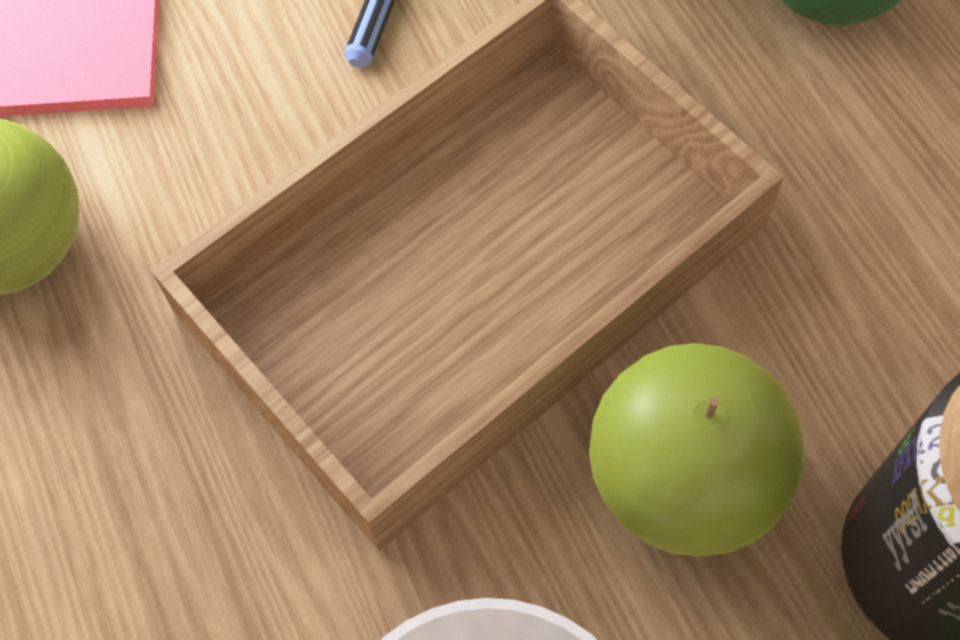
Input: Quick sanity check: the tray seen at (466,256) more than 100 cm out from the camera?
Output: No.
Input: Quick sanity check: the spot at pixel (97,131) more than 20 cm out from the camera?
Output: Yes.
Input: Quick sanity check: the spot at pixel (553,621) more than 20 cm out from the camera?
Output: Yes.
Input: Quick sanity check: the spot at pixel (431,70) more than 80 cm out from the camera?
Output: No.
Input: Quick sanity check: the spot at pixel (6,89) more than 68 cm out from the camera?
Output: No.
Input: Quick sanity check: the spot at pixel (639,393) more than 50 cm out from the camera?
Output: No.
Input: What's the distance to the spot at pixel (358,459) from the camera position?
Output: 42.8 cm.
Input: How far is the spot at pixel (97,131) away from the tray seen at (466,256)?
Output: 15.3 cm.
